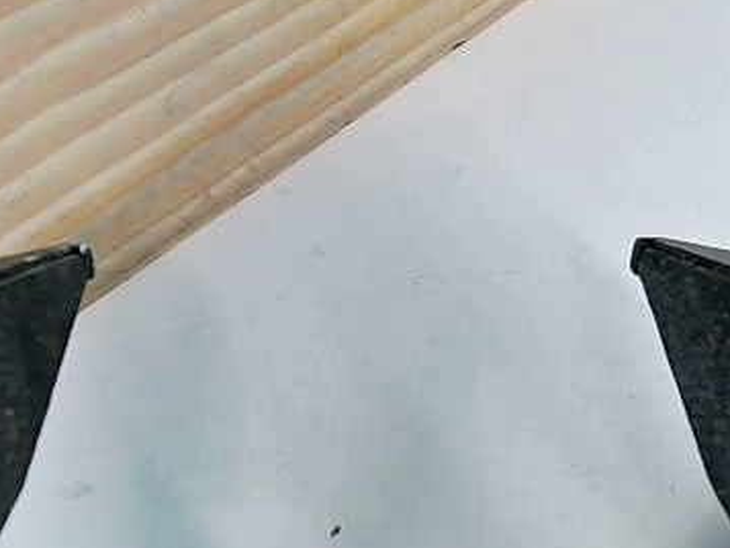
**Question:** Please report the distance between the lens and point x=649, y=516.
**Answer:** 11.4cm

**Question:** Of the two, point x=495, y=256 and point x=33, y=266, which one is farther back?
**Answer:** Point x=495, y=256

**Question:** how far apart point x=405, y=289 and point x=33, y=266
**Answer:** 7.1cm

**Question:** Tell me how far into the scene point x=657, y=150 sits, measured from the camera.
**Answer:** 13.7cm

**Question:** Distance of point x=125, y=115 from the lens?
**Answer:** 12.0cm

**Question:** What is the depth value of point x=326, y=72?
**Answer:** 12.9cm

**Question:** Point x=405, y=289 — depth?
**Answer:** 12.9cm

